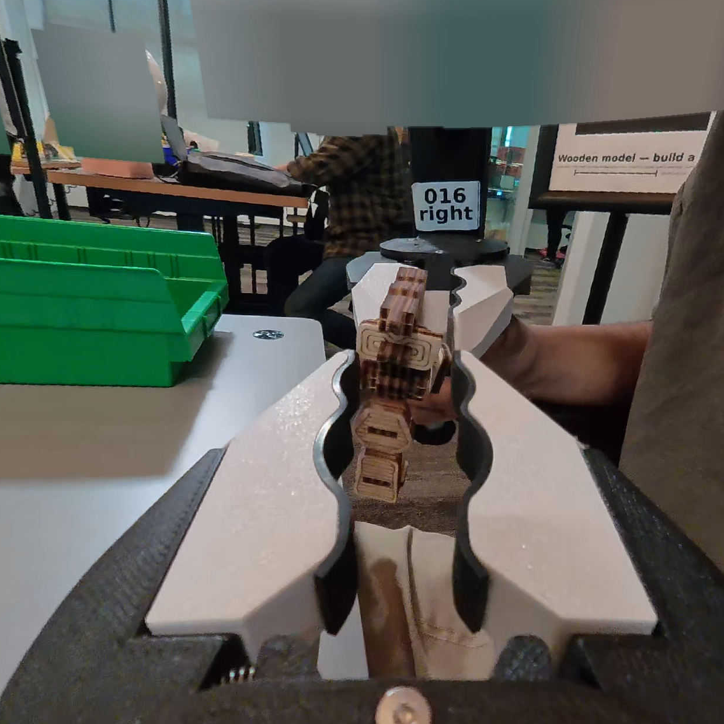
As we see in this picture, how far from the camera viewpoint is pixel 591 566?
0.065 metres

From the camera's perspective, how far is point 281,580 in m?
0.067

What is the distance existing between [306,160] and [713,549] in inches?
75.80

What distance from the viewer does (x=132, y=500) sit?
281 millimetres

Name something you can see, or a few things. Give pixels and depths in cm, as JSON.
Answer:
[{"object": "wooden model", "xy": [385, 383], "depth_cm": 13.7}]

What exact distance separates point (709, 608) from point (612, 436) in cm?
33.3

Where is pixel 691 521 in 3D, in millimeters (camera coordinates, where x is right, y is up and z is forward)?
(150, -73, 193)

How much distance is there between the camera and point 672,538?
6.8 centimetres

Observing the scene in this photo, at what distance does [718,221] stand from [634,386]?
14.6 centimetres

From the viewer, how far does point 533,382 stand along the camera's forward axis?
33.3 cm

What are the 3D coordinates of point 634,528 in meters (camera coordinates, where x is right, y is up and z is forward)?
(0.045, -0.028, 0.070)

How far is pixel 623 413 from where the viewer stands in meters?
0.349

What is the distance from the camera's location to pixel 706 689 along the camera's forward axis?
0.049 meters

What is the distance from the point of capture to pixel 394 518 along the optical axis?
1356 millimetres
